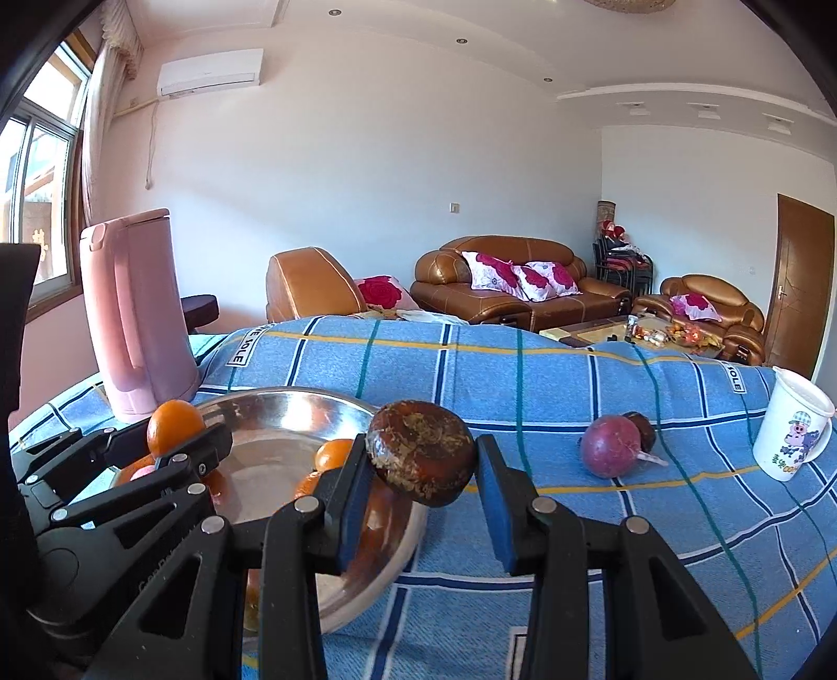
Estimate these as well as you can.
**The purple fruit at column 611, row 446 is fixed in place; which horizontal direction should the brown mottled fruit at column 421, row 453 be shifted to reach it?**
Right.

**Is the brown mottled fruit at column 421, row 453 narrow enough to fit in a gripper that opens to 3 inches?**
Yes.

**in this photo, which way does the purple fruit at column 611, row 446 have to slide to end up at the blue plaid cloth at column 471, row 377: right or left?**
Left.

